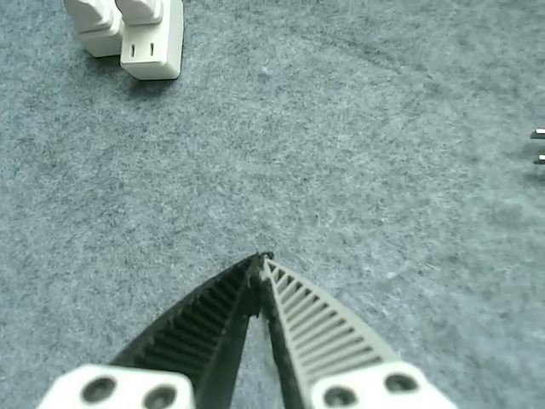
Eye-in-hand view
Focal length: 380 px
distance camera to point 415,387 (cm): 7.6
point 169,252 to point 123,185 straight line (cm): 5.1
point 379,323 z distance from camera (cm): 16.9
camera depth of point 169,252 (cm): 20.0
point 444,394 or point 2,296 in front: point 444,394
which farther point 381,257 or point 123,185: point 123,185
